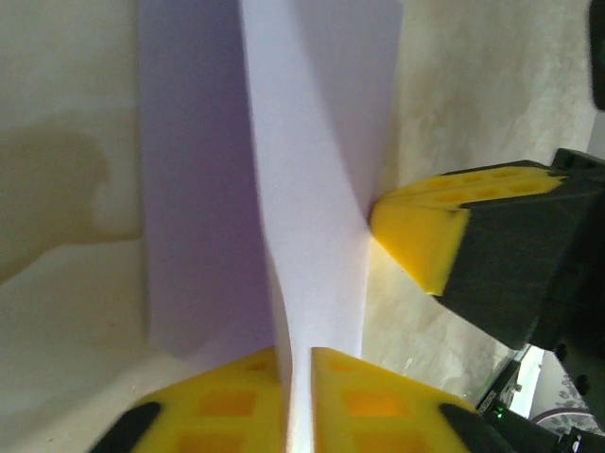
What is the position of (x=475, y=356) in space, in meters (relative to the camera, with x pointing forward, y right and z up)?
(0.323, 0.156, -0.111)

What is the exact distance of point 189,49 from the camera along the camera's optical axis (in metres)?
0.085

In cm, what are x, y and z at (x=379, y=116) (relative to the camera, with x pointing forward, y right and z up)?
(14.2, 3.2, 4.3)

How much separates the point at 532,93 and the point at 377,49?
19.5cm

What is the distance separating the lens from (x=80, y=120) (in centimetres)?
7.3

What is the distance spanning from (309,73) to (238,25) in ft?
0.091

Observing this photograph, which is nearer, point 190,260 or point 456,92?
point 190,260

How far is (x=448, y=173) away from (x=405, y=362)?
0.387 feet

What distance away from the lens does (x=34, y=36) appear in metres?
0.065

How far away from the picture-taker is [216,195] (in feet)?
0.326

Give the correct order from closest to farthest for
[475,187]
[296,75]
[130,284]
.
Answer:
1. [130,284]
2. [296,75]
3. [475,187]

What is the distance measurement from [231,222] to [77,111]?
46 mm

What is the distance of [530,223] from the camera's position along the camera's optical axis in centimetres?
11.3

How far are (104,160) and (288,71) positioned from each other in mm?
57

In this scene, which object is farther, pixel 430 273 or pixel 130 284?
pixel 430 273

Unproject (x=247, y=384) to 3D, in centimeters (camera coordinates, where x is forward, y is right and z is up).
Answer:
(7.2, -0.9, -3.0)

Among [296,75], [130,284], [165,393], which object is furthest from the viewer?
[296,75]

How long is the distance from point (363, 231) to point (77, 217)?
0.346 feet

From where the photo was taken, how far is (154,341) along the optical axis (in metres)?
0.097

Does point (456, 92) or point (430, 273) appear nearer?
point (430, 273)

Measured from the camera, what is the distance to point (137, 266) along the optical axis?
8.9 cm

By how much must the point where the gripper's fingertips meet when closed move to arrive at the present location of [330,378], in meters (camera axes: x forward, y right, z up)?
(-0.021, 0.006, 0.005)

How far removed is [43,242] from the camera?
0.073m

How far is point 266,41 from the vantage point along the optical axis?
99 millimetres

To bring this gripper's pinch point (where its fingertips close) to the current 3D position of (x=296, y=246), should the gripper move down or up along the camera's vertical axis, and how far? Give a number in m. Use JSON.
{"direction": "up", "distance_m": 0.028}

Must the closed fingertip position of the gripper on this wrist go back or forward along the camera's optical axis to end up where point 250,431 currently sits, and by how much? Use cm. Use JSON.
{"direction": "back", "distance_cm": 3.7}

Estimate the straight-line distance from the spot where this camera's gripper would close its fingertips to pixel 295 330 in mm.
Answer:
43
